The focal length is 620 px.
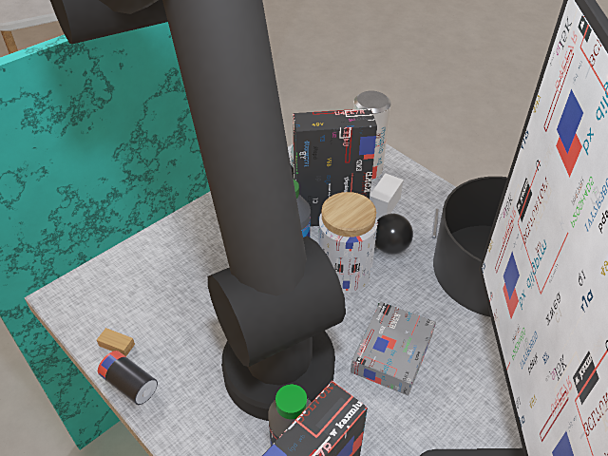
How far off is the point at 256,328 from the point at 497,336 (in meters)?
0.244

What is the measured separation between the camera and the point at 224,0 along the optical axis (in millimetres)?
454

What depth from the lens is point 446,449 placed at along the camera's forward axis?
0.658 meters

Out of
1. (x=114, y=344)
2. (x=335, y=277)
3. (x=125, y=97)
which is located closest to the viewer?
(x=335, y=277)

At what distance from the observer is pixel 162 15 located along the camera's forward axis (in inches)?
24.49

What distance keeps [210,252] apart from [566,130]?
0.532 meters

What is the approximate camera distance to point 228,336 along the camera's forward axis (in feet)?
2.115

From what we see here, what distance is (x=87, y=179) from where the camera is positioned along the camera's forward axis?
113.5 centimetres

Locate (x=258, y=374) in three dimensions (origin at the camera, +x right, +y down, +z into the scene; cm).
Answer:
(-4.9, 15.9, 68.1)

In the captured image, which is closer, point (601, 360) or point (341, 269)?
point (601, 360)

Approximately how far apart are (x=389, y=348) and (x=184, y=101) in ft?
2.247

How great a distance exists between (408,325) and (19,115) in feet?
2.204

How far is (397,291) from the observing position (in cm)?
81.8

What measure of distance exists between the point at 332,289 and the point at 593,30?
31.9cm

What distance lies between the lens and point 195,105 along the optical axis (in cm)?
50.4

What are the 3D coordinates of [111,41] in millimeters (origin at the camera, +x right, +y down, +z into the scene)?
(-308, -299, 1018)

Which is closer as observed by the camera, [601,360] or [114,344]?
[601,360]

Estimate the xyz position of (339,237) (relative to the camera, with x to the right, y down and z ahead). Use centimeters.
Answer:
(4.2, 1.1, 74.0)

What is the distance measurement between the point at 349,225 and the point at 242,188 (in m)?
0.229

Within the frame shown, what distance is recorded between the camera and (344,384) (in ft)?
2.374

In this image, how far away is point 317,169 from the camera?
0.822 metres

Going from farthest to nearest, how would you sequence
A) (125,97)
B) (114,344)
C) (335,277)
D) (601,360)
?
(125,97), (114,344), (335,277), (601,360)
